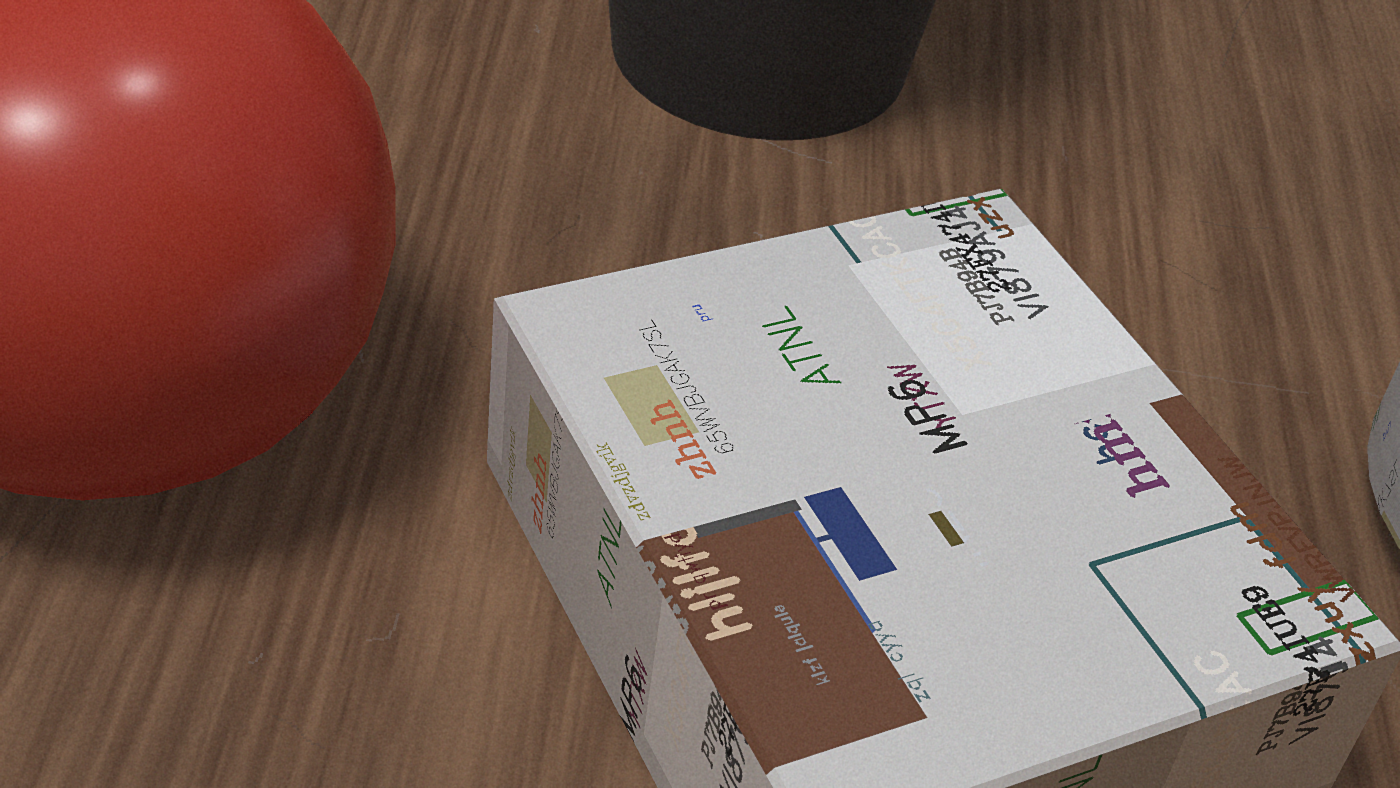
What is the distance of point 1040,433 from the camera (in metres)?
0.227

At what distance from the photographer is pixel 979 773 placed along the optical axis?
19.2 centimetres

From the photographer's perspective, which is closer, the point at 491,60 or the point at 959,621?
the point at 959,621

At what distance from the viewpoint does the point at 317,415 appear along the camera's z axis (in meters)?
0.258

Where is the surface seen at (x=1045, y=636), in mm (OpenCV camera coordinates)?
(35, 25, 205)

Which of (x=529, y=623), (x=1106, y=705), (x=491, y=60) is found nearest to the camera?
(x=1106, y=705)

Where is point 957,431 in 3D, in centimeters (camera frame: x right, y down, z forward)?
(2.9, 0.4, 22.6)

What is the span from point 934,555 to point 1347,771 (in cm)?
6.1

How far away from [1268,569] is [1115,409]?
27 mm

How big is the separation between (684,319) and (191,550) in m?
0.065

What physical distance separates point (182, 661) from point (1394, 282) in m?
0.186

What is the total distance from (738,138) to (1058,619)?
12.6 centimetres

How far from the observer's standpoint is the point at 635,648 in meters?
0.217

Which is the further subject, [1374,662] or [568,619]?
[568,619]

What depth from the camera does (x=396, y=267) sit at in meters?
0.281

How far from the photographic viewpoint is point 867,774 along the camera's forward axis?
19.0 centimetres

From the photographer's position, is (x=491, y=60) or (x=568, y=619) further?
(x=491, y=60)

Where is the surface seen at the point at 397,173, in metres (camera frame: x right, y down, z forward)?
(-0.045, -0.033, 0.297)

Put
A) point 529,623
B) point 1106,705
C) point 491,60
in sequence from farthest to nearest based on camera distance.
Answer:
point 491,60 > point 529,623 > point 1106,705

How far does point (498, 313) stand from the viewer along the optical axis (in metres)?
0.235

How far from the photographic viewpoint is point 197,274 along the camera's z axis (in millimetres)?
207

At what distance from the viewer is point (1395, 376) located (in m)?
0.262

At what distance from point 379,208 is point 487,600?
48 mm
